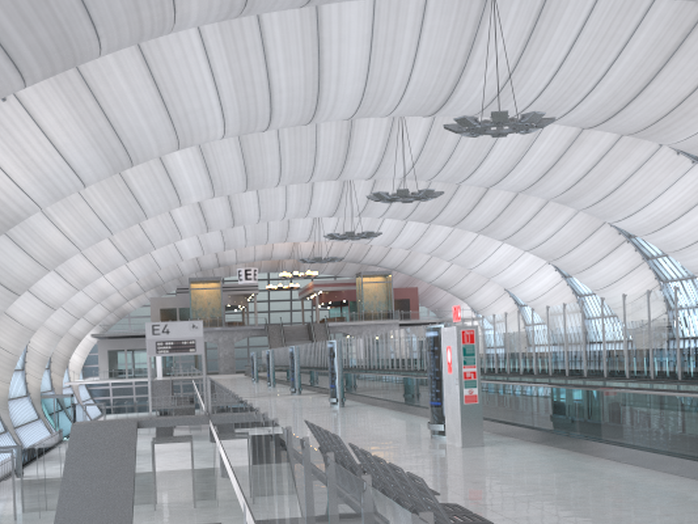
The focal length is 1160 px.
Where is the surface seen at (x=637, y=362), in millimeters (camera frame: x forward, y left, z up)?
(17517, -4396, -1527)

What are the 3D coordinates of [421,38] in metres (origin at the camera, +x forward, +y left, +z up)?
(44.63, -2.75, 8.42)

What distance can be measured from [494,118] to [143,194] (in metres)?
28.4

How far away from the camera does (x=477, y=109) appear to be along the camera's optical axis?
51.3 meters

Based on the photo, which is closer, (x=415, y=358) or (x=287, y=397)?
(x=415, y=358)

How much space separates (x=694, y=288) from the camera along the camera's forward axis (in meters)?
15.5

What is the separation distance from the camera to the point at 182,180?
6366 cm

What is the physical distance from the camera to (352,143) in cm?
6393

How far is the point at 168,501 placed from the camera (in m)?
54.0

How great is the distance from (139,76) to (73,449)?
1822 centimetres

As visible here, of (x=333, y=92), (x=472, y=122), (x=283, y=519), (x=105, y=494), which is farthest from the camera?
(x=333, y=92)

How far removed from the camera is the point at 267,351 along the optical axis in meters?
57.8

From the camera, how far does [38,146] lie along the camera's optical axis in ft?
144

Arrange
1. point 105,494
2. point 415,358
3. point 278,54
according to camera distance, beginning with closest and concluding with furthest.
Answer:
point 105,494, point 415,358, point 278,54

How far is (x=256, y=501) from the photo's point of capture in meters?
10.1

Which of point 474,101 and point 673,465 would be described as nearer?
point 673,465

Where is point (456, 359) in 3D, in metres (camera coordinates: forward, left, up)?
(17.26, -1.61, -1.46)

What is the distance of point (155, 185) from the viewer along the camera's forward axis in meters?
63.1

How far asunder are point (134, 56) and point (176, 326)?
13.7m

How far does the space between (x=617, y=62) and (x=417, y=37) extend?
8377mm

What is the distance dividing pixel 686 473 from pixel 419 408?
14175 millimetres

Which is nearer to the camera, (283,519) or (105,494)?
(283,519)

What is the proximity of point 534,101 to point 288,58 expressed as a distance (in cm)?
1165
